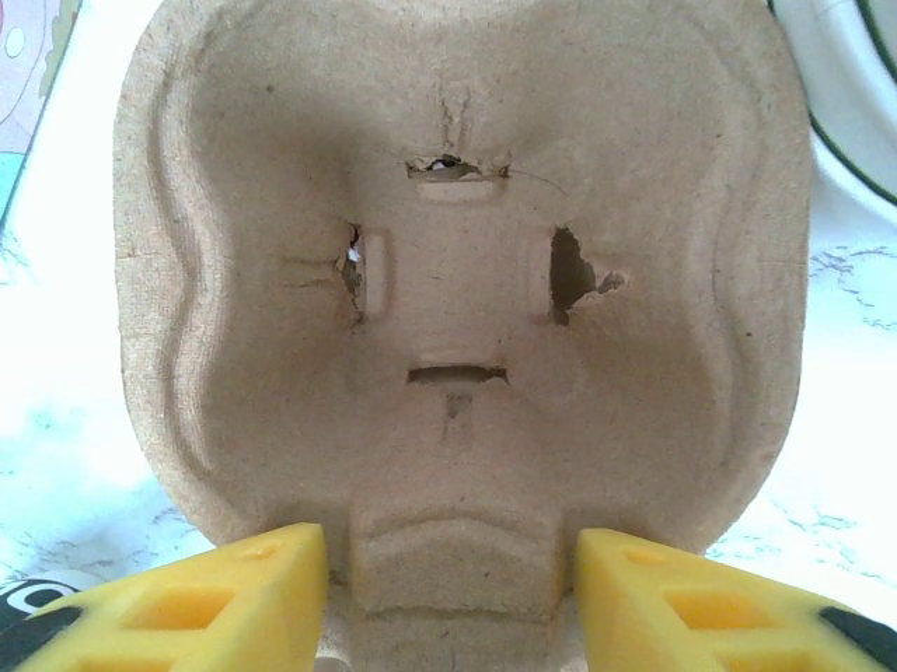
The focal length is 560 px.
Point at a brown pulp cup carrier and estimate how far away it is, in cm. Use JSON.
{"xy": [552, 353], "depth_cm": 12.3}
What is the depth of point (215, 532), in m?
0.089
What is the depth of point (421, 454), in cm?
10.0
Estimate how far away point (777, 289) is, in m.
0.087
